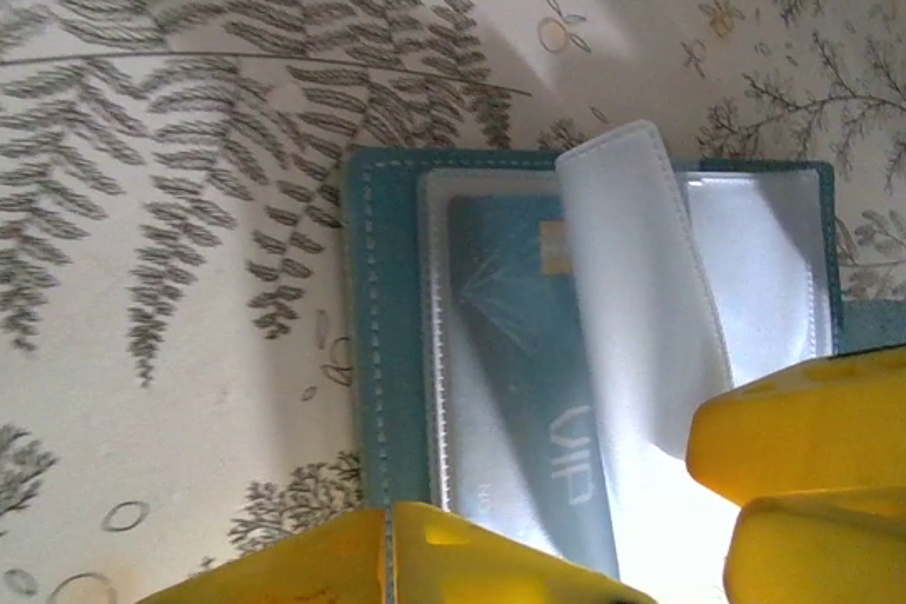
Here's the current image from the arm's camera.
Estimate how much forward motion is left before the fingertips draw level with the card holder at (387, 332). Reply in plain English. Measured along the approach axis, the fingertips are short of the card holder at (387, 332) by 3.4 cm.
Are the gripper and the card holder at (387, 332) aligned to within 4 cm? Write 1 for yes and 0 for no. 1
